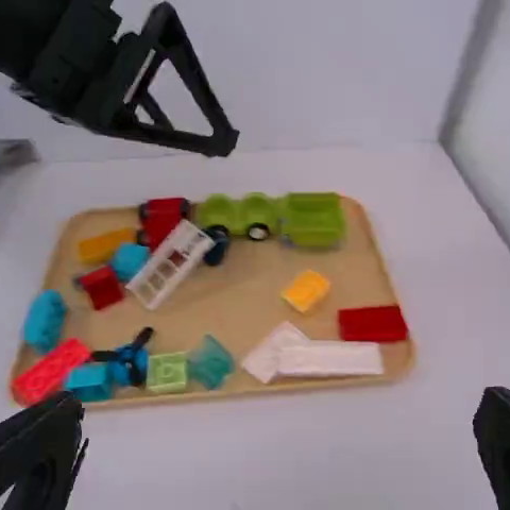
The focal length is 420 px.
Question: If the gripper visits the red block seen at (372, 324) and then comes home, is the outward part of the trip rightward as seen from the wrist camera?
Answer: yes

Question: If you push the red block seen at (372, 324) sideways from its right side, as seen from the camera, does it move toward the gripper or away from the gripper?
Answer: toward the gripper

